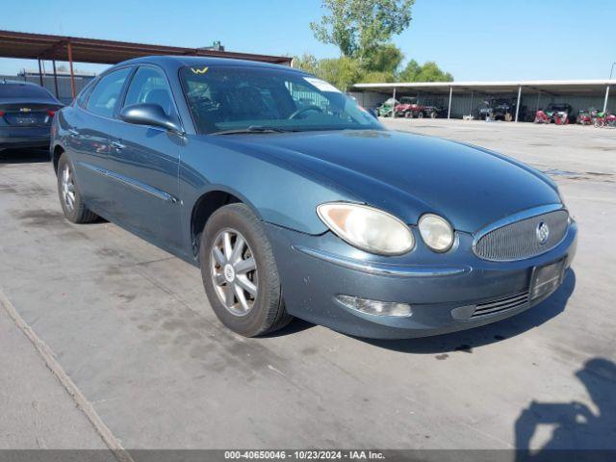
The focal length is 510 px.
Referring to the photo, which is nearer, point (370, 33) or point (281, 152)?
point (281, 152)

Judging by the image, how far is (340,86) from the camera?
5344 cm

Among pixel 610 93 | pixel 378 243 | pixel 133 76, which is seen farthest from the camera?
pixel 610 93

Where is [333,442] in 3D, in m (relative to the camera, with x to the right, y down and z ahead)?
(0.10, 0.84, 2.03)

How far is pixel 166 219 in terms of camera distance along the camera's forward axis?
3.35 meters

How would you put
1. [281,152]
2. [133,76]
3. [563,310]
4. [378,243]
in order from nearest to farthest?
[378,243] < [281,152] < [563,310] < [133,76]

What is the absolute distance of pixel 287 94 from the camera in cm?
374

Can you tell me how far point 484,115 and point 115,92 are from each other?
142ft

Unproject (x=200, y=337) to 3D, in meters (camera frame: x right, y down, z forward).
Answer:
(-0.59, 0.59, 2.84)

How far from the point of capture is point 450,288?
224 centimetres

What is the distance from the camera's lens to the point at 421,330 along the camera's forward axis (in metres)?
2.31

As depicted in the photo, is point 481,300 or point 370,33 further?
point 370,33

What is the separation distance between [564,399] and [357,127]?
2286 millimetres

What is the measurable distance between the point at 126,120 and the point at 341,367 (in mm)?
2086

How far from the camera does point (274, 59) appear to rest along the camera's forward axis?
23047 mm

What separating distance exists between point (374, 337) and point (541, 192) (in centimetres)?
134

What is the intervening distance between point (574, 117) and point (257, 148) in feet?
150

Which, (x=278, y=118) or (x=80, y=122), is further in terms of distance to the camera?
(x=80, y=122)

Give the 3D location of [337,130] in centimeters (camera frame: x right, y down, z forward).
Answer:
(21, -70, 359)

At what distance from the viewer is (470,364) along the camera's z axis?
8.64ft

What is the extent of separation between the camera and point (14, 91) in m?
9.27

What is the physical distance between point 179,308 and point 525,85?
43.6m

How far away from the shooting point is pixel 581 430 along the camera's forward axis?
2131mm
